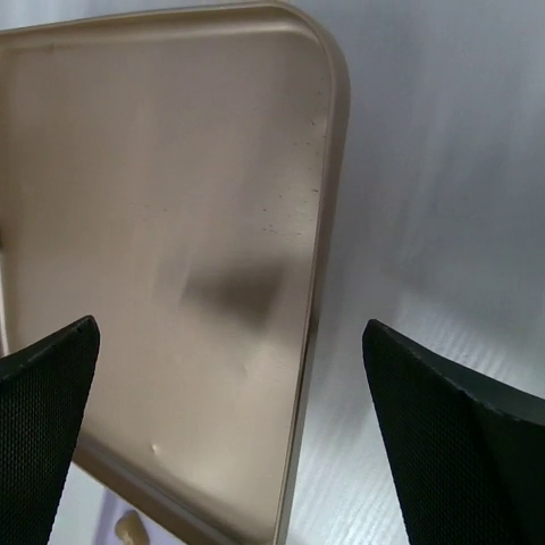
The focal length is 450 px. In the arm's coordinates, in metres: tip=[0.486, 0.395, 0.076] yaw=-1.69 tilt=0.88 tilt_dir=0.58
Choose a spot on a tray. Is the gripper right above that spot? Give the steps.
Tray: pixel (153, 153)
Going straight down, the gripper lands at: (305, 291)
Gap right in the picture ≈ -0.050 m
Gap up in the picture ≈ 0.055 m
Picture right, in the arm's axes = (cos(yaw), sin(yaw)) = (cos(-1.69), sin(-1.69)) = (-0.119, -0.993)
Picture up, in the arm's axes = (-sin(yaw), cos(yaw)) = (0.993, -0.119)
Move = gap right × picture right + gap up × picture up = -0.050 × (-0.119, -0.993) + 0.055 × (0.993, -0.119) = (0.061, 0.043) m
Goal = tip + move = (0.486, 0.395) + (0.061, 0.043) = (0.547, 0.438) m
Length of the move = √(0.061² + 0.043²) = 0.075 m
Lined up (within 0.02 m)? 0.075 ≥ 0.02, so no
